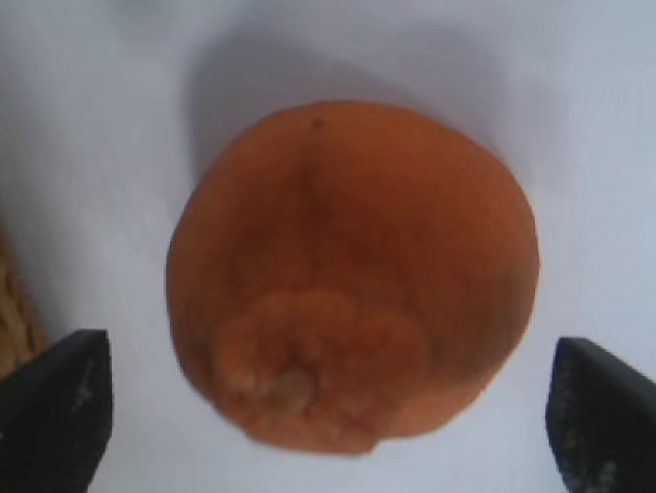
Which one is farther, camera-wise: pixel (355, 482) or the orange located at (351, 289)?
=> Pixel (355, 482) is farther.
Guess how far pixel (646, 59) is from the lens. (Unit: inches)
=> 5.8 inches or so.
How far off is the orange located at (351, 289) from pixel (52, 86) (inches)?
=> I get 4.4 inches.
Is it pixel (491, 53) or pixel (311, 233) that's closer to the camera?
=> That's pixel (311, 233).
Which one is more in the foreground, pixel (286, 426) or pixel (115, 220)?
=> Pixel (286, 426) is closer.
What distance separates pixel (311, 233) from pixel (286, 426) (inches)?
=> About 1.4 inches apart.
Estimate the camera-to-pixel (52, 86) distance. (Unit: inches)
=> 7.0 inches from the camera.
